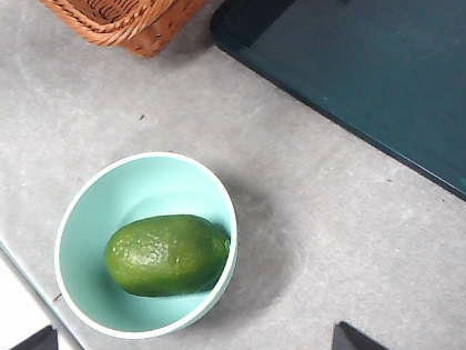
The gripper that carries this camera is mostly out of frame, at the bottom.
Q: Is the bowl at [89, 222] leftward or rightward of the gripper? Use a full sentence.
A: The side of the gripper that the bowl is on is the left.
Q: Which direction and how far sideways to align the fingertips with the dark tray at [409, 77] in centimetres? Use a full sentence.
A: Lining my fingers up with the dark tray takes a sideways move of 14.8 cm right.
Q: How much space is there between your fingertips and the avocado in centimetres? Use a full sentence.
A: From the end effector fingertips to the avocado it is 18.1 cm.
Q: Is moving up or moving down in the wrist cam view what aims the gripper at the dark tray? Use a full sentence.
A: To face the dark tray head-on, the arm should shift in its camera frame up.
Q: After a 40 cm push forward along its pointing axis, is the end effector still shy of the bowl?
A: No
Q: How much further along its pointing direction must the tool tip go to reach the level of the dark tray in centimetres? Use a full sentence.
A: The approach-axis offset between the TCP and the dark tray is 25.6 cm.
